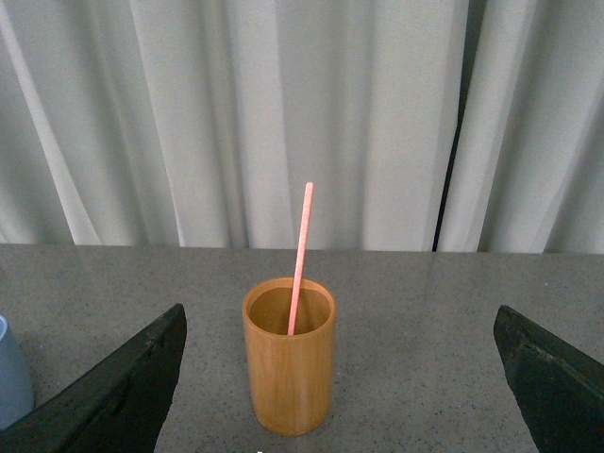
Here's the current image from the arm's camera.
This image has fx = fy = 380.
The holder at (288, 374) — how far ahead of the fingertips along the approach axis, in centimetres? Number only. 13
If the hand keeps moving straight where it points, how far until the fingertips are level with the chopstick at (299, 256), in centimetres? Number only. 22
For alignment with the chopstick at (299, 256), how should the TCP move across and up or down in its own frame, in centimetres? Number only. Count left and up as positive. (1, -13)
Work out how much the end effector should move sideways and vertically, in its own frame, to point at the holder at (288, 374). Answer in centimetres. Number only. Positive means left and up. (2, -19)
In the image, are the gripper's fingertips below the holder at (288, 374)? no
